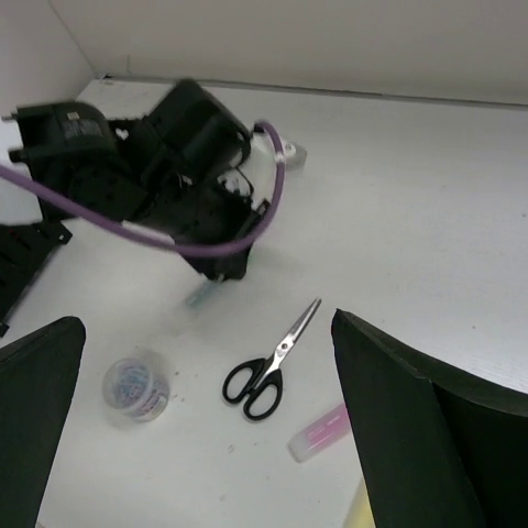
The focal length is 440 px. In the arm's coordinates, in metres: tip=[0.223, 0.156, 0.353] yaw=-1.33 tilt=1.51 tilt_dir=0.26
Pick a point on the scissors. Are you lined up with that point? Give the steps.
Scissors: at (265, 371)
Where the gripper would land if lowered vertically: (323, 487)
Offset right in the image ~ -0.045 m
Offset up in the image ~ 0.117 m
Image right, in the arm's axes = (cos(yaw), sin(yaw)) = (cos(-1.33), sin(-1.33)) = (0.238, -0.971)
Image up, in the arm's axes = (-sin(yaw), cos(yaw)) = (0.971, 0.238)
Move = offset right * image right + offset up * image up = -0.045 * (0.238, -0.971) + 0.117 * (0.971, 0.238) = (0.103, 0.072) m
New position = tip + move = (0.223, 0.156) + (0.103, 0.072) = (0.326, 0.228) m
Length of the move = sqrt(0.103**2 + 0.072**2) = 0.126 m
Lined up (within 0.02 m)? 0.126 >= 0.02, so no
